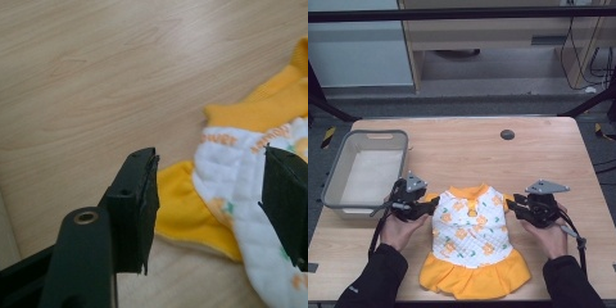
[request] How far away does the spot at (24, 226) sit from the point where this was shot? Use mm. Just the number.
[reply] 174
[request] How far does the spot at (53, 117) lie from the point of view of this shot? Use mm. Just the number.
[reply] 216
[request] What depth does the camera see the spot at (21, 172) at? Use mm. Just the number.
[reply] 194
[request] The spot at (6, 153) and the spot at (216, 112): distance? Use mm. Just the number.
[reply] 148
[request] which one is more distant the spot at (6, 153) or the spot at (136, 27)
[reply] spot at (136, 27)
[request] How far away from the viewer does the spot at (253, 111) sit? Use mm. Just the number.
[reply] 175
